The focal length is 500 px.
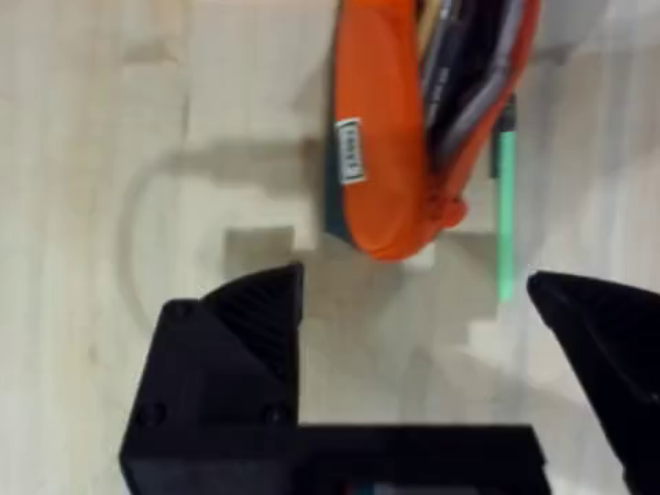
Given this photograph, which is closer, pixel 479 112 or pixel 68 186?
pixel 479 112

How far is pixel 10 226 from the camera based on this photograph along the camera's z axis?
1.099 feet

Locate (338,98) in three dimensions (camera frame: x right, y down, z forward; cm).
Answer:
(0.5, -9.1, 30.7)

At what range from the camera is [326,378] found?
0.350 m

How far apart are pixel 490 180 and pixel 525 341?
0.376ft

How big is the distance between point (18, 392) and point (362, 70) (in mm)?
317

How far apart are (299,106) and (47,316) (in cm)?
22.7

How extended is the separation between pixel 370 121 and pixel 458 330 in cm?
15.9

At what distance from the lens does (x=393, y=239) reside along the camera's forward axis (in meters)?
0.292

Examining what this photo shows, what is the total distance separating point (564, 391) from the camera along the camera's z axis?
1.177 feet

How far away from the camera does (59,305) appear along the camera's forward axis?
0.339m

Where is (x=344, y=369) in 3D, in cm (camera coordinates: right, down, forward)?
(1.0, 8.5, 35.1)

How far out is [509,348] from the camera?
1.166 ft

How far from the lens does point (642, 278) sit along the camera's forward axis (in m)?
0.356

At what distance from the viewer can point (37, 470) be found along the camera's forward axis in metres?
0.344

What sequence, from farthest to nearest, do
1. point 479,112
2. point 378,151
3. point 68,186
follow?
point 68,186, point 378,151, point 479,112

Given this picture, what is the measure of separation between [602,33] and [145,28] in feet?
1.008

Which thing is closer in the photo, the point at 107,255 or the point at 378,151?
the point at 378,151

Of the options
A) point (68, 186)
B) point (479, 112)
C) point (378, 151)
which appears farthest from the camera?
point (68, 186)

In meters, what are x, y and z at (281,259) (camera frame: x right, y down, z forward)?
(-0.034, 0.008, 0.345)

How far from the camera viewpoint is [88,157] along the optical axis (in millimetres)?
335

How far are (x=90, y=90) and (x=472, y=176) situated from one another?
26.7 centimetres

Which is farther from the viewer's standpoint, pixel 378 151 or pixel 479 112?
pixel 378 151
